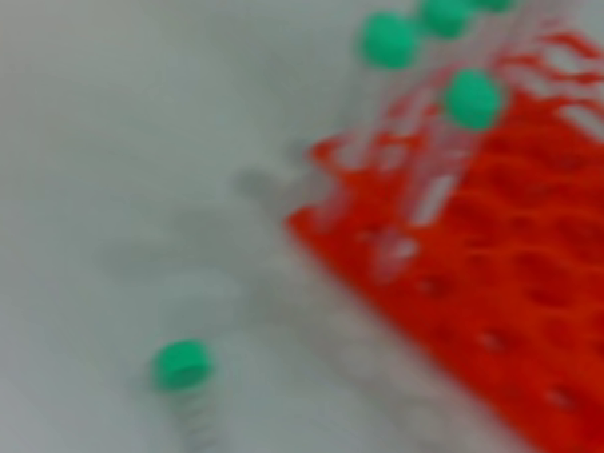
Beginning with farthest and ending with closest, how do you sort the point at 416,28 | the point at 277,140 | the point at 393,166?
the point at 277,140 → the point at 393,166 → the point at 416,28

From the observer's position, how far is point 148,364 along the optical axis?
31.1 cm

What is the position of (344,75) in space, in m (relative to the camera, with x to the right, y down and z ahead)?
(0.023, -0.084, 0.461)

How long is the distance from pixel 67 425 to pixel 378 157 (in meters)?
0.167

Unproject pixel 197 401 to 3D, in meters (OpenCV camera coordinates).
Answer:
(-0.040, 0.067, 0.307)

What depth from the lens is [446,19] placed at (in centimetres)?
31.5

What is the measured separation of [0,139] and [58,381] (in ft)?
0.406

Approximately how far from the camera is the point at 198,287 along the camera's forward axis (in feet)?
1.117

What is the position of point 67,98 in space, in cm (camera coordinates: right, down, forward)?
(-11.1, -6.1, 39.0)

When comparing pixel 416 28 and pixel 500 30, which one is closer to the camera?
pixel 416 28

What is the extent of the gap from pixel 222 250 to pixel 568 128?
18.5 centimetres

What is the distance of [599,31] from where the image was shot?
22.38 inches

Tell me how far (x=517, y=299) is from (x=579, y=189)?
3.24 inches

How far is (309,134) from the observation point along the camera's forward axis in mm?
422

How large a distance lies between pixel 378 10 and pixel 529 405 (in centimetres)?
27.8

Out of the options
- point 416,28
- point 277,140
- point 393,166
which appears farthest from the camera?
point 277,140

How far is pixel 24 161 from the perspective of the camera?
0.358 meters

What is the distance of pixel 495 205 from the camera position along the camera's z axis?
352 millimetres

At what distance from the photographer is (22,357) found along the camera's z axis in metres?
0.299

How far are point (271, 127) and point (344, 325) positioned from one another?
0.120 meters

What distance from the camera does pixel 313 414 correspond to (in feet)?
1.041

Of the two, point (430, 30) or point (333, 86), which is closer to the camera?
point (430, 30)

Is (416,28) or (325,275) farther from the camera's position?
(325,275)
